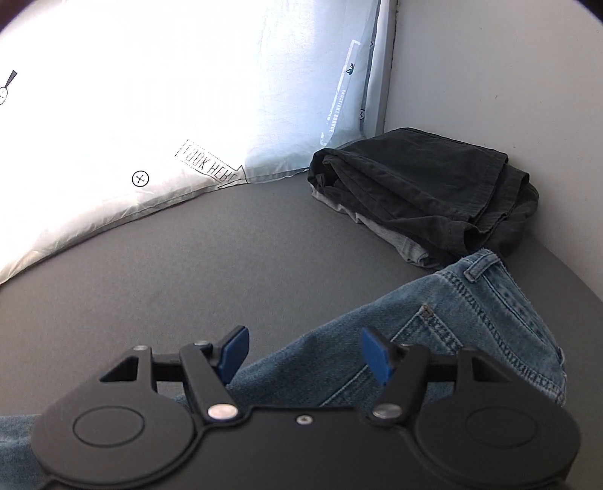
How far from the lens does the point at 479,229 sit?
0.265m

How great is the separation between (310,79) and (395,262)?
34.2cm

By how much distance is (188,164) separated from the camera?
1.380 feet

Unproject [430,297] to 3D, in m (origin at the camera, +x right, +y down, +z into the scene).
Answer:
(0.090, 0.029, 0.184)

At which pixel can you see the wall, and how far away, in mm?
[490,75], 316 mm

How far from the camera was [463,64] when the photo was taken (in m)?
0.347

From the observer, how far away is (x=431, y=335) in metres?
0.170

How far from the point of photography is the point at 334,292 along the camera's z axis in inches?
11.22

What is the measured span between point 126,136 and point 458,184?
19.67 inches

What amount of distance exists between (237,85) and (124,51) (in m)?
0.192

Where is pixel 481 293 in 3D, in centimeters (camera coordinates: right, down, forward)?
(13.6, 2.8, 18.2)

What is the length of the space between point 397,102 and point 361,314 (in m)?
0.533

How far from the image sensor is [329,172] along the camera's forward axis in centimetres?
38.5

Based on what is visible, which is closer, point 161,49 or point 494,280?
point 494,280

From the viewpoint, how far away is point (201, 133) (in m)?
0.398

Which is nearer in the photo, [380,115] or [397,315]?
[397,315]

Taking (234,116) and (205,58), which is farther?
(234,116)

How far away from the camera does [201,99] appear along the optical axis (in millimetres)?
359
